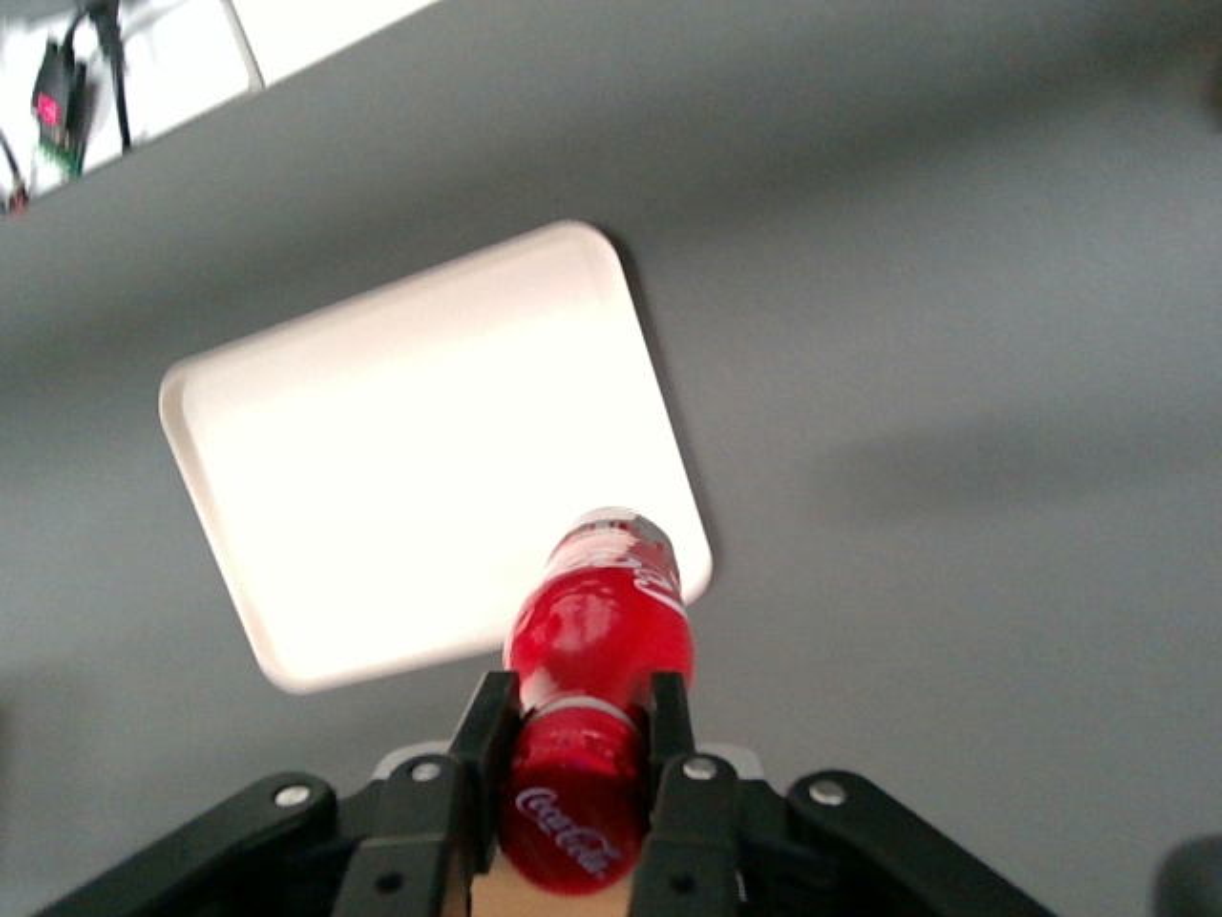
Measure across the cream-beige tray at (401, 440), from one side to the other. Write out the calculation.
True span ≈ 27.0 cm
Edge pixels: (375, 291), (491, 651)
Apparent span = √((491 − 375)² + (651 − 291)²) = 378 px
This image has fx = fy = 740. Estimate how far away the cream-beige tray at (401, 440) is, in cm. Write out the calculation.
Depth = focal length × true span / apparent span = 740 × 27.0 / 378 = 52.9 cm
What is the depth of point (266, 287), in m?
0.52
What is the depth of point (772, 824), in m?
0.10
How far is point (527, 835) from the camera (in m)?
0.12
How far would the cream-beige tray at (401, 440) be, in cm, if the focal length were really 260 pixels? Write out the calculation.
Depth = focal length × true span / apparent span = 260 × 27.0 / 378 = 18.6 cm
